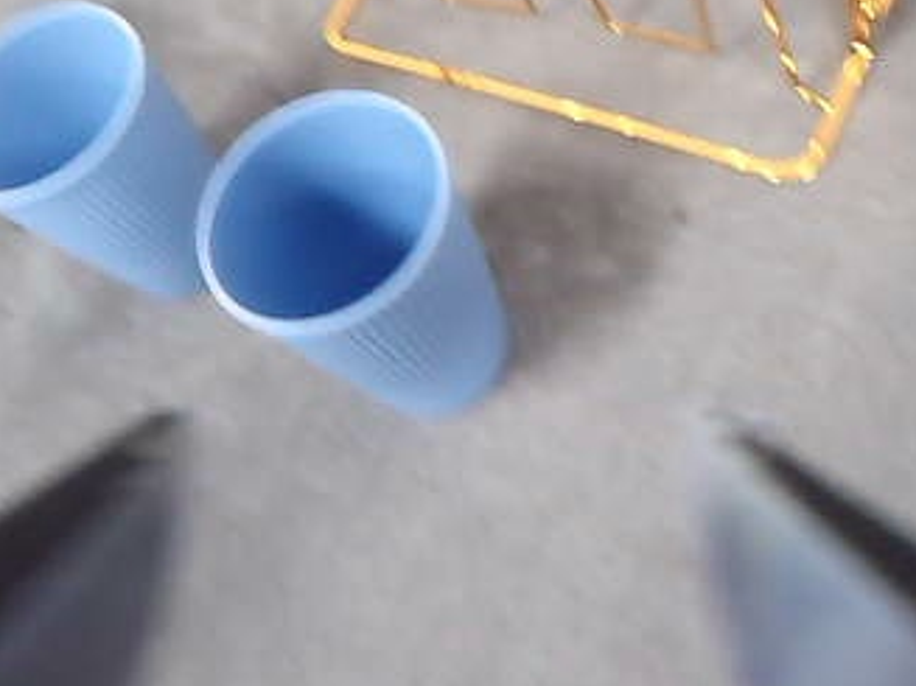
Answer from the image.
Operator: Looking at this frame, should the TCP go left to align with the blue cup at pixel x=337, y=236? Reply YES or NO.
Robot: YES.
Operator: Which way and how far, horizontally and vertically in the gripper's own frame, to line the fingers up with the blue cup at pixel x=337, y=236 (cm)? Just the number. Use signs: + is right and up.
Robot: (-4.4, -10.3)
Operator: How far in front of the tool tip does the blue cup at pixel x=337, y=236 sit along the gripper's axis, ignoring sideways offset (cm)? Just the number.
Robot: 29.8
